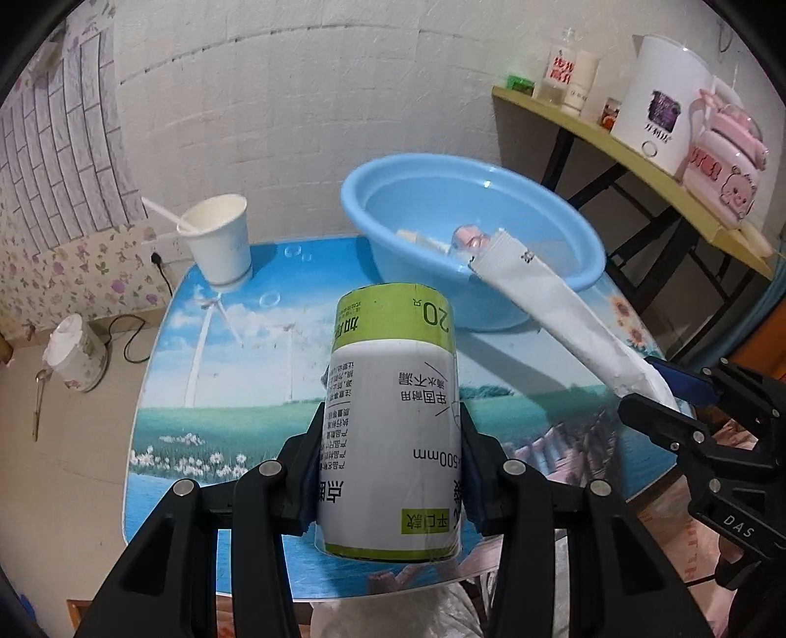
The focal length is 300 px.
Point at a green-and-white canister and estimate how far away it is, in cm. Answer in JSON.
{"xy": [391, 430], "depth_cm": 8.0}
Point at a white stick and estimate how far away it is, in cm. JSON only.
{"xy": [159, 209], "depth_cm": 20.1}
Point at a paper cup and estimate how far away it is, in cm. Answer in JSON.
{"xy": [219, 249], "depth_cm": 23.5}
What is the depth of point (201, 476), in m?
0.166
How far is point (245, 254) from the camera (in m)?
0.269
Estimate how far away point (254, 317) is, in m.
0.261
